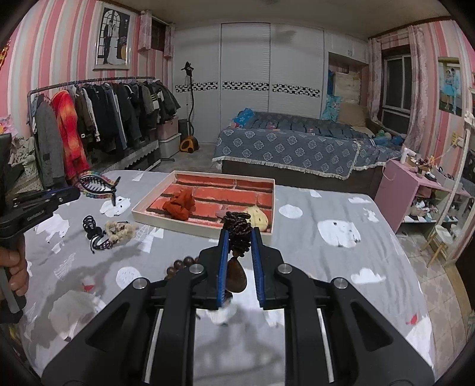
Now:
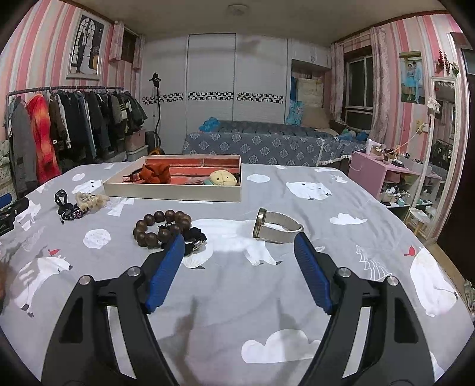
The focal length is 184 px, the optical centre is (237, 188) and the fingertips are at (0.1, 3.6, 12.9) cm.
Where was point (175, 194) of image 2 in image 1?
[205, 232]
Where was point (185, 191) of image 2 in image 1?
[214, 231]
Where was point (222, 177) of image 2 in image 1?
[254, 219]
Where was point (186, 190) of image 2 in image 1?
[216, 230]
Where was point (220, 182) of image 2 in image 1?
[251, 224]
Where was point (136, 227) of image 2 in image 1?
[167, 275]
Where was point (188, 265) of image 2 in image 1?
[214, 320]
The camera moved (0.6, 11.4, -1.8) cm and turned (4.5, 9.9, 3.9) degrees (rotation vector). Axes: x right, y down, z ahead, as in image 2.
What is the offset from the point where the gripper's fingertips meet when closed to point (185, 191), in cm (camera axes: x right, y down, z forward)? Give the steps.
Match in image 1: (214, 231)
Lens distortion: small
Without the rotation = (214, 231) rotated by (-4.5, -9.9, -3.9) degrees = (183, 251)
Disparity in y = 251 - 191 = 60 px
Pixels from centre = 251 - 188 = 63 px
Depth = (focal length · move down - pixels from centre · move ahead) / disparity = (184 · 11.4 - 63 · (-1.8)) / 60 = (2097.6 - (-113.4)) / 60 = 2211 / 60 = 36.9 cm
Right of the camera ≈ -10.7 cm
Down from the camera ≈ 0.6 cm
From the fingertips = (right, down, depth) - fingertips = (-10.7, 0.6, 36.9) - (0.1, 3.6, 12.9) = (-10.8, -3.0, 24.0) cm
Between the fingers? no
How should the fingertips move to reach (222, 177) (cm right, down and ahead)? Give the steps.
Match in image 1: (254, 219)
Lens distortion: small
Without the rotation = (254, 219) rotated by (-4.5, -9.9, -3.9) degrees = (225, 234)
Disparity in y = 234 - 177 = 57 px
Pixels from centre = 234 - 188 = 46 px
Depth = (focal length · move down - pixels from centre · move ahead) / disparity = (184 · 11.4 - 46 · (-1.8)) / 57 = (2097.6 - (-82.8)) / 57 = 2180.4 / 57 = 38.3 cm
Right of the camera ≈ -3.0 cm
Down from the camera ≈ -2.5 cm
From the fingertips = (right, down, depth) - fingertips = (-3.0, -2.5, 38.3) - (0.1, 3.6, 12.9) = (-3.1, -6.1, 25.4) cm
Between the fingers? no
